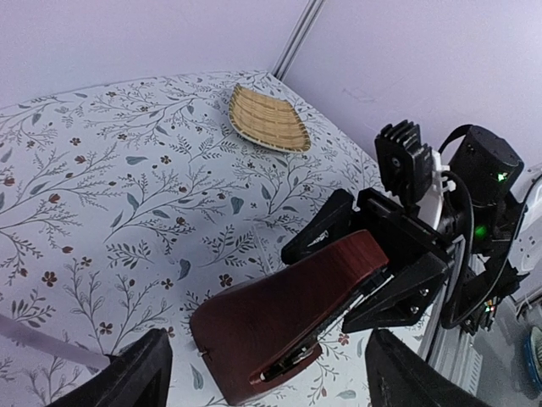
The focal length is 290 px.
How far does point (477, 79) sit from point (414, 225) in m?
0.58

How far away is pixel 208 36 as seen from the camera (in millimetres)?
558

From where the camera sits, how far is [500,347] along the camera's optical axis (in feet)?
1.46

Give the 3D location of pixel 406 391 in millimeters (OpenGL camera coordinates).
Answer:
(38, -53, -61)

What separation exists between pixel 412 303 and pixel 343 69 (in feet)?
2.30

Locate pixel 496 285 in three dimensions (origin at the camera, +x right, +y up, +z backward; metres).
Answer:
(0.441, -0.165, -0.420)

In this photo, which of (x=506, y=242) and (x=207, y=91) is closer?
(x=506, y=242)

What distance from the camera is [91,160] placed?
34.3 centimetres

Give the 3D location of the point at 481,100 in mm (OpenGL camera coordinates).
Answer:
(508, 236, -531)

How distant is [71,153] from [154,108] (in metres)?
0.18

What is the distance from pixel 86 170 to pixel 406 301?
1.275 feet

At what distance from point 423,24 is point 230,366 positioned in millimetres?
776

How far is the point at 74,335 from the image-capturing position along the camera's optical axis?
0.685ft

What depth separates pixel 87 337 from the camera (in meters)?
0.21

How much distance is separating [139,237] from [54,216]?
0.11 m

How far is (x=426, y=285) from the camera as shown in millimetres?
167

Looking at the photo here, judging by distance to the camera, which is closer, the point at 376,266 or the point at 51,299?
the point at 376,266

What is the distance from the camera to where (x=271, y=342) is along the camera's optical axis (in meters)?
0.18

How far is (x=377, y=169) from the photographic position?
2.250 feet

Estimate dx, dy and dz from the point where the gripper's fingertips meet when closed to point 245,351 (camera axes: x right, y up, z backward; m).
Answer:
(-0.018, -0.062, -0.103)

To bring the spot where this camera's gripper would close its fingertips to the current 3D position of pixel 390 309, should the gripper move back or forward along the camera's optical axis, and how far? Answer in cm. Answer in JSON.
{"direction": "forward", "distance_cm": 10.0}

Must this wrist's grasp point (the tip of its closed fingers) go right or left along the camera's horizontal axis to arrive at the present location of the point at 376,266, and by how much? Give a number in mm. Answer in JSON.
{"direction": "right", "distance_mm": 57}

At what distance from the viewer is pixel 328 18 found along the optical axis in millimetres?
689

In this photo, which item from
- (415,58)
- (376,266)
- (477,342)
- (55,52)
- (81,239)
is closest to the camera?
(376,266)

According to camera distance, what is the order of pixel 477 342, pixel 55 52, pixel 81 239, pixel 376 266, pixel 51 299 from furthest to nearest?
pixel 477 342
pixel 55 52
pixel 81 239
pixel 51 299
pixel 376 266

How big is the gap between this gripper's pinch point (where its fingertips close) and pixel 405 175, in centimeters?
14.3

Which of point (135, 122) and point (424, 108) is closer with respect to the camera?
point (135, 122)
